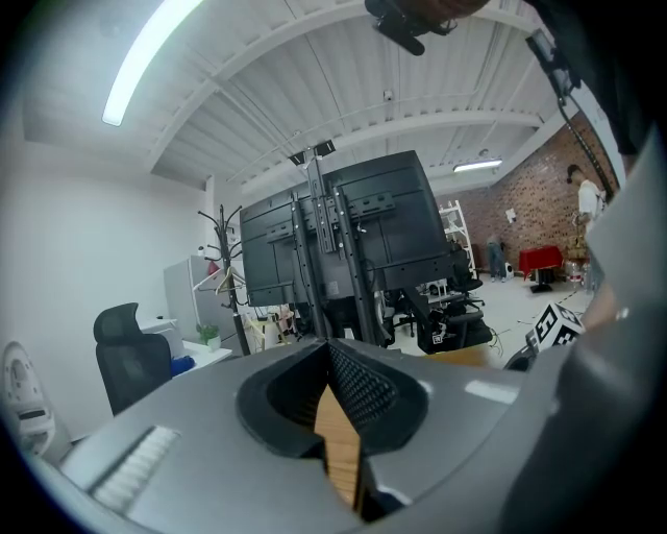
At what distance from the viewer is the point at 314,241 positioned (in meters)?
0.756

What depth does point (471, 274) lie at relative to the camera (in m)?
2.069

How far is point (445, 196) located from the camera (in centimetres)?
306.4

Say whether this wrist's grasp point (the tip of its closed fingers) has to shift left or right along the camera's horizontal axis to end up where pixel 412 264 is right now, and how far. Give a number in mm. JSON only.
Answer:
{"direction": "right", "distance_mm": 363}

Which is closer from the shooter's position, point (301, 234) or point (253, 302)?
point (301, 234)

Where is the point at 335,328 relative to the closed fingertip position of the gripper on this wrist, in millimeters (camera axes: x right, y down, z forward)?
(59, 467, 1113)

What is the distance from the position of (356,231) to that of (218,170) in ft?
8.051

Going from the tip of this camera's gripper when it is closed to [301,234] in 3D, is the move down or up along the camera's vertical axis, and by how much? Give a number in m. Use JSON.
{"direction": "up", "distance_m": 0.188}

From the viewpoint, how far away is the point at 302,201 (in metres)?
0.747

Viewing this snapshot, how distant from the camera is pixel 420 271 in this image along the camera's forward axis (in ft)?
2.029

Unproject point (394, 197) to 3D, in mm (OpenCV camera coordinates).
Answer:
(320, -317, 677)

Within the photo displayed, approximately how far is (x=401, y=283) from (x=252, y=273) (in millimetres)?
839

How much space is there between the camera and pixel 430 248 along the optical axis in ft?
2.030

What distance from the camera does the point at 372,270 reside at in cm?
69.5

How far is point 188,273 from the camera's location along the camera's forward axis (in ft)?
3.593

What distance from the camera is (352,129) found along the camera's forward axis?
1701mm

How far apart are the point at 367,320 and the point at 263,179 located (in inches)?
101.39

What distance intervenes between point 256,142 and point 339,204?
187.8 cm

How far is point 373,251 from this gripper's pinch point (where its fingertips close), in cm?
63.9

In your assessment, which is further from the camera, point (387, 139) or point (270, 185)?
point (270, 185)

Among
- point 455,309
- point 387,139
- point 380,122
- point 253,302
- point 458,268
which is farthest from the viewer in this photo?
point 458,268

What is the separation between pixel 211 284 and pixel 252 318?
2.591 ft

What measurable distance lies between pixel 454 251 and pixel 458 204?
974 mm

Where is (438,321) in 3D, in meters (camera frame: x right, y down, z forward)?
(0.831, 0.429, 0.988)

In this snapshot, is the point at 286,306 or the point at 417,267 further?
the point at 286,306

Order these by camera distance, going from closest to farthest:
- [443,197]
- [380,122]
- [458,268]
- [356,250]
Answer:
[356,250]
[380,122]
[458,268]
[443,197]

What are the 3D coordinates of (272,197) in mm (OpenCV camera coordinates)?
(-338, -416, 906)
